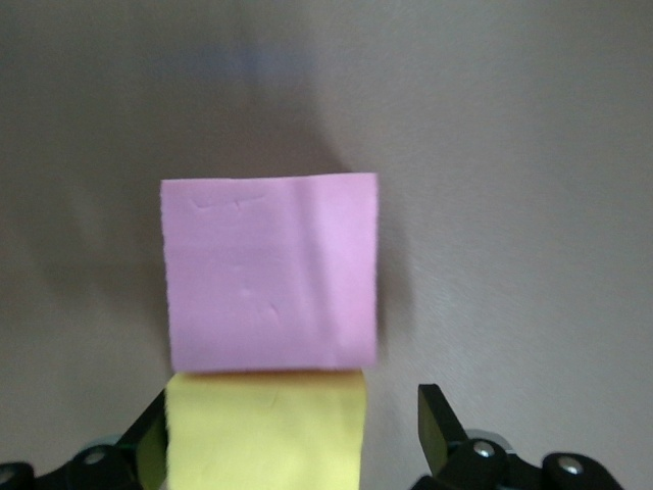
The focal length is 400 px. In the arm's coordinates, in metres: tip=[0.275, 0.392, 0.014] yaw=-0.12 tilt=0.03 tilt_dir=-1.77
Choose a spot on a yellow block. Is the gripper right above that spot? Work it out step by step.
Yellow block: at (265, 429)
Spot straight below the gripper: (303, 390)
Gap right in the picture ≈ -0.009 m
Gap up in the picture ≈ 0.009 m, after correcting for the viewing angle (in raw pixels, the point is below the landing spot)
Picture right, in the arm's axes = (cos(yaw), sin(yaw)) = (cos(-0.12), sin(-0.12)) = (0.993, -0.120)
Picture up, in the arm's axes = (-sin(yaw), cos(yaw)) = (0.120, 0.993)
Move = gap right * picture right + gap up * picture up = -0.009 * (0.993, -0.120) + 0.009 * (0.120, 0.993) = (-0.008, 0.010) m
New position = tip + move = (0.275, 0.392) + (-0.008, 0.010) = (0.267, 0.402) m
Length of the move = sqrt((-0.008)^2 + 0.010^2) = 0.013 m
Lined up (within 0.02 m)? 0.013 < 0.02, so yes
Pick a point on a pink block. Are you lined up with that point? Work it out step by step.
Pink block: at (270, 271)
Spot straight below the gripper: (303, 390)
Gap right in the picture ≈ -0.006 m
Gap up in the picture ≈ 0.060 m
Picture right, in the arm's axes = (cos(yaw), sin(yaw)) = (cos(-0.12), sin(-0.12)) = (0.993, -0.120)
Picture up, in the arm's axes = (-sin(yaw), cos(yaw)) = (0.120, 0.993)
Move = gap right * picture right + gap up * picture up = -0.006 * (0.993, -0.120) + 0.060 * (0.120, 0.993) = (0.001, 0.060) m
New position = tip + move = (0.275, 0.392) + (0.001, 0.060) = (0.276, 0.452) m
Length of the move = sqrt(0.001^2 + 0.060^2) = 0.060 m
Lined up (within 0.02 m)? 0.060 >= 0.02, so no
